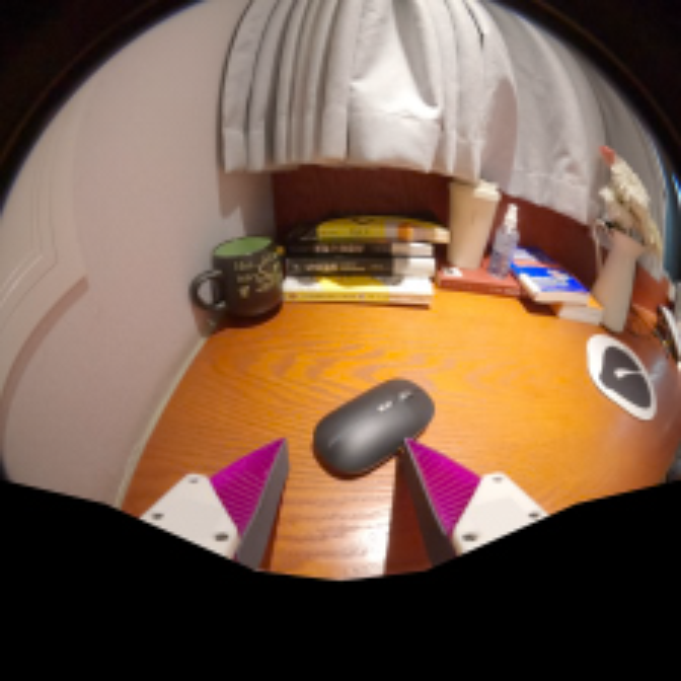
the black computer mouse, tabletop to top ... 3 centimetres
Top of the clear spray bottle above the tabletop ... 15 centimetres
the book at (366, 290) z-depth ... 36 centimetres
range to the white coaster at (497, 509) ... 7 centimetres
